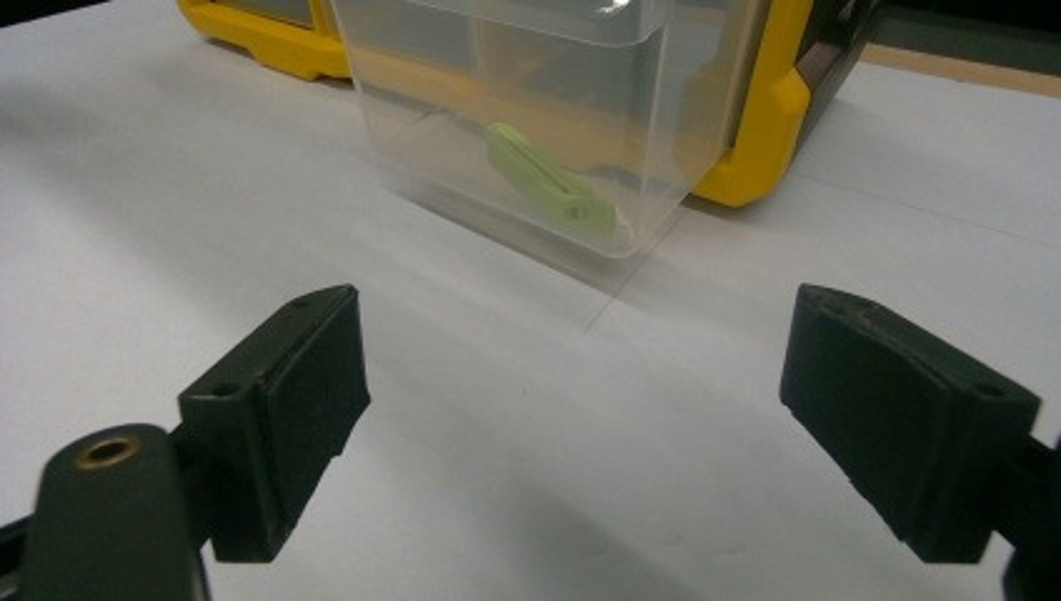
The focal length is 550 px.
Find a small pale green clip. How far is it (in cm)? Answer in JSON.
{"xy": [576, 206], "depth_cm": 15.9}
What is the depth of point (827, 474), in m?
0.139
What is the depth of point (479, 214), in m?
0.223
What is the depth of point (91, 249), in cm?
21.0
